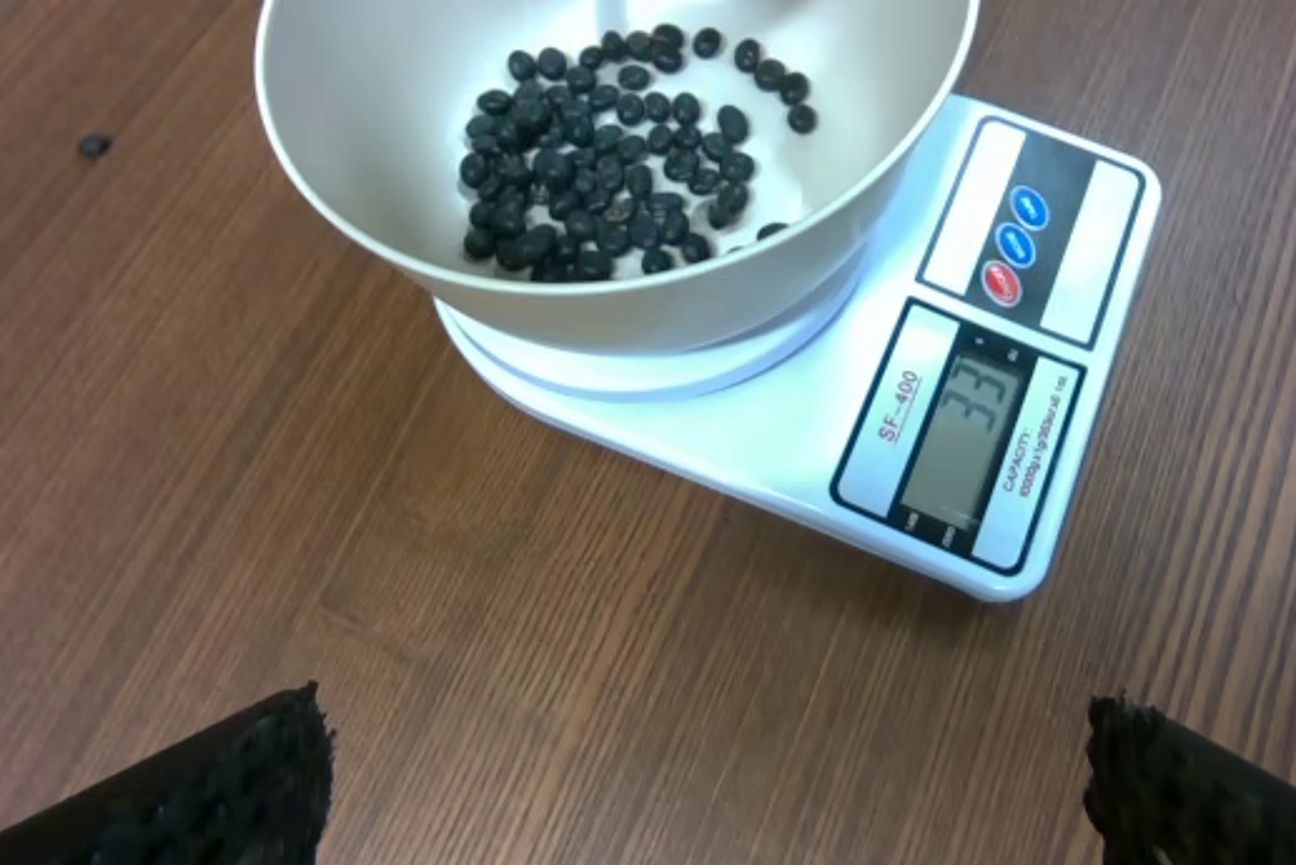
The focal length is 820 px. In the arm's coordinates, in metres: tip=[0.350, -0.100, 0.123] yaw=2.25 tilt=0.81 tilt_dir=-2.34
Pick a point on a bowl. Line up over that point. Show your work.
Bowl: pixel (377, 66)
Spot straight below the gripper: (783, 746)
Error right in the image ≈ -0.106 m
Error up in the image ≈ 0.176 m
Image right, in the arm's axes = (cos(yaw), sin(yaw)) = (cos(2.25), sin(2.25)) = (-0.628, 0.778)
Image up, in the arm's axes = (-sin(yaw), cos(yaw)) = (-0.778, -0.628)
Move = error right × image right + error up × image up = -0.106 × (-0.628, 0.778) + 0.176 × (-0.778, -0.628) = (-0.070, -0.193) m
Goal = tip + move = (0.350, -0.100) + (-0.070, -0.193) = (0.280, -0.293) m
Distance to move = √((-0.070)² + (-0.193)²) = 0.205 m
Lined up before moving (within 0.02 m)? 0.205 ≥ 0.02, so no
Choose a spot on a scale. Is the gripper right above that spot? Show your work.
Scale: pixel (888, 417)
Spot straight below the gripper: (783, 746)
Error right in the image ≈ 0.032 m
Error up in the image ≈ 0.087 m
Image right, in the arm's axes = (cos(yaw), sin(yaw)) = (cos(2.25), sin(2.25)) = (-0.628, 0.778)
Image up, in the arm's axes = (-sin(yaw), cos(yaw)) = (-0.778, -0.628)
Move = error right × image right + error up × image up = 0.032 × (-0.628, 0.778) + 0.087 × (-0.778, -0.628) = (-0.088, -0.030) m
Goal = tip + move = (0.350, -0.100) + (-0.088, -0.030) = (0.262, -0.130) m
Distance to move = √((-0.088)² + (-0.030)²) = 0.093 m
Lined up (within 0.02 m)? 0.093 ≥ 0.02, so no
